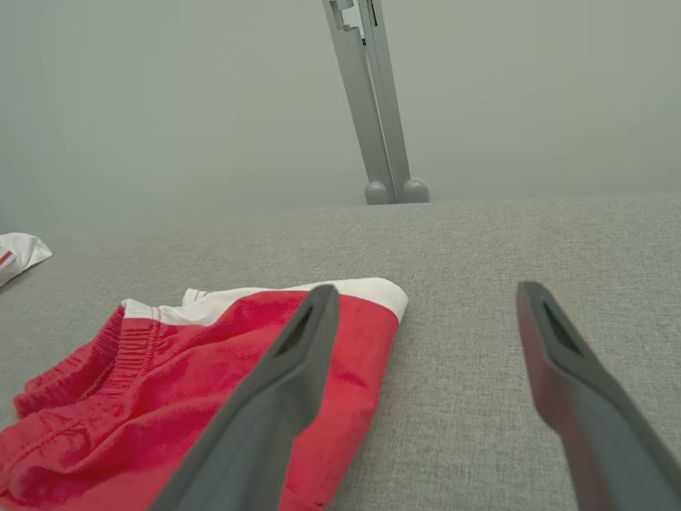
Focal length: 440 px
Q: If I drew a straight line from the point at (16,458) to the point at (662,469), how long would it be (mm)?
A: ~235 millimetres
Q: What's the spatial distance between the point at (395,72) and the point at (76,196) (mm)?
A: ~722 millimetres
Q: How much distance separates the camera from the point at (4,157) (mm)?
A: ~973 millimetres
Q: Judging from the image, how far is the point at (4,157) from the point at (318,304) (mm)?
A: ~1114 millimetres
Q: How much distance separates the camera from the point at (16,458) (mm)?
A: ~199 millimetres
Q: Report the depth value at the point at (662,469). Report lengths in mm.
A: ~57 millimetres
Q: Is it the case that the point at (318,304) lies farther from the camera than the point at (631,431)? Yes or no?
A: yes
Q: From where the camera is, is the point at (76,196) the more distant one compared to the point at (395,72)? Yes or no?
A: yes
